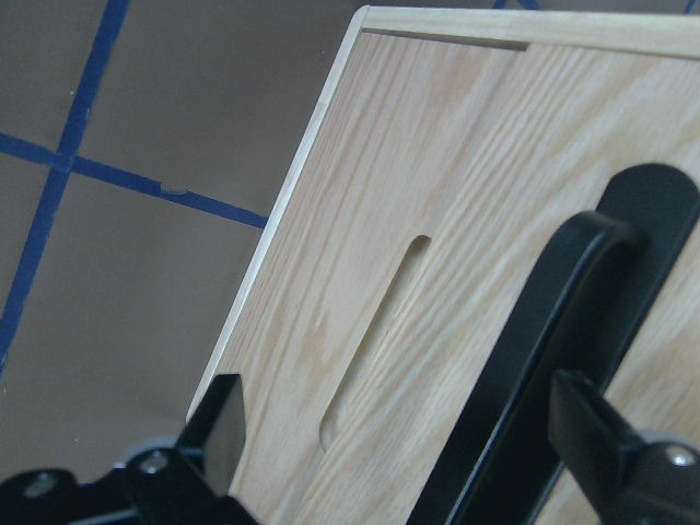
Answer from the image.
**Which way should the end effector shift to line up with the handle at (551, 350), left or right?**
Right.

